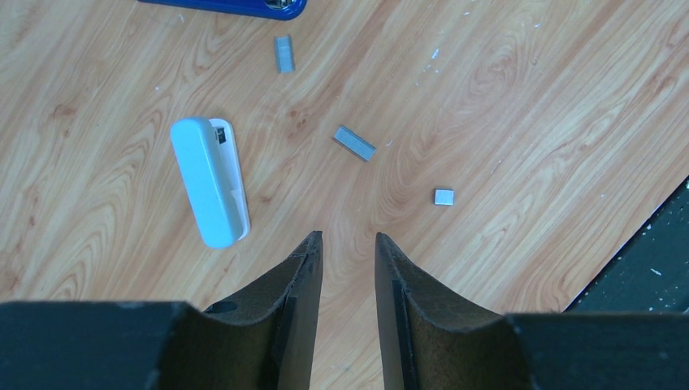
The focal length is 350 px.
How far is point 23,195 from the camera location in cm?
34.0

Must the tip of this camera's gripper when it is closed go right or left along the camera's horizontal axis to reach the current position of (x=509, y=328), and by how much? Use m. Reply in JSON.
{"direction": "right", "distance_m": 0.017}

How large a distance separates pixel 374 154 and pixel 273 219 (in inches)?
4.14

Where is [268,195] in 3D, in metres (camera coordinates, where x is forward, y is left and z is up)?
(0.309, 0.072, 0.003)

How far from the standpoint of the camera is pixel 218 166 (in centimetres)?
26.9

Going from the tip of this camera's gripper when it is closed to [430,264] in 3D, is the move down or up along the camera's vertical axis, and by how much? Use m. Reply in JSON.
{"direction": "down", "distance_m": 0.038}

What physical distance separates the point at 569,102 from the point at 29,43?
0.475 meters

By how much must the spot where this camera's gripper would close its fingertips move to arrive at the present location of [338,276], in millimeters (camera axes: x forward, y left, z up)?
(159, 10, -51)

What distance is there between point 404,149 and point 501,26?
121 mm

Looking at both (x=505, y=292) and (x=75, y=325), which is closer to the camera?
(x=75, y=325)

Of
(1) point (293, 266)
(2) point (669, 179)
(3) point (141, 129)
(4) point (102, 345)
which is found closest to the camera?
(4) point (102, 345)

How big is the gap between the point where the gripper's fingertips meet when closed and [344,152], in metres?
0.158

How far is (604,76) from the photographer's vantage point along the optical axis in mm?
265

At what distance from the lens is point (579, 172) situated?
275mm

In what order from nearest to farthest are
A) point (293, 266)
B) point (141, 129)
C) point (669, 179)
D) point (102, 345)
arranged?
point (102, 345) < point (293, 266) < point (669, 179) < point (141, 129)

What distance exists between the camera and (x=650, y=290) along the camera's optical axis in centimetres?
27.5

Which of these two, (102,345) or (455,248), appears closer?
(102,345)

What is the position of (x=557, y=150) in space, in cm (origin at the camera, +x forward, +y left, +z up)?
(27.5, -16.3, 3.8)

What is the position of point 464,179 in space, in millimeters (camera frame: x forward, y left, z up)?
(286, -93, 16)

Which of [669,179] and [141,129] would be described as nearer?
[669,179]

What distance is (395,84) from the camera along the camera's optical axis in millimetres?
285

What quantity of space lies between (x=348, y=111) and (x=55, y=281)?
33.5 centimetres

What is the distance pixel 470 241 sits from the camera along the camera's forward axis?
0.291 m

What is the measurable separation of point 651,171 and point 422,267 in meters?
0.192

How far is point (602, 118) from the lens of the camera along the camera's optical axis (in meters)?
0.269

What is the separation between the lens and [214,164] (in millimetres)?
263

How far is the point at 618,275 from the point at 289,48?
323 millimetres
